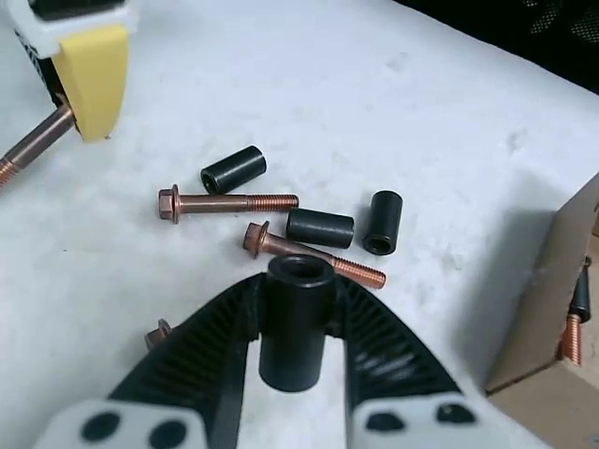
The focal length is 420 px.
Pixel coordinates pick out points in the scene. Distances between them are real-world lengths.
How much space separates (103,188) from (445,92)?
252 mm

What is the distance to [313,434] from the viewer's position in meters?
0.170

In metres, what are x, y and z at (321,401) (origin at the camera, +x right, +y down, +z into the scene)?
(0.005, 0.075, 0.178)

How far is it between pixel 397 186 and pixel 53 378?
199 mm

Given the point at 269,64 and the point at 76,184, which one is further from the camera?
the point at 269,64

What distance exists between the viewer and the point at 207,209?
0.214m

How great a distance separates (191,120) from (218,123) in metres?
0.016

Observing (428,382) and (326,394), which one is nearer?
(428,382)

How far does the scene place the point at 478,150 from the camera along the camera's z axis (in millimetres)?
294

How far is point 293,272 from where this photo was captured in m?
0.132

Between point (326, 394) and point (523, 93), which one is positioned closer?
point (326, 394)

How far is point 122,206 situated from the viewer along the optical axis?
0.215 m

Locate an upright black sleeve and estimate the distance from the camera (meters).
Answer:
(297, 327), 0.123 meters

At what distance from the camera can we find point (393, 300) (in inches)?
8.39

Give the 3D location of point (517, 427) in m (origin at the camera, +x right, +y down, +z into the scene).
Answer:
(0.092, 0.090, 0.188)

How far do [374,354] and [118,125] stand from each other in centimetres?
21.5

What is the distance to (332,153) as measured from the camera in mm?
266

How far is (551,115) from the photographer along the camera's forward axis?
0.334 metres
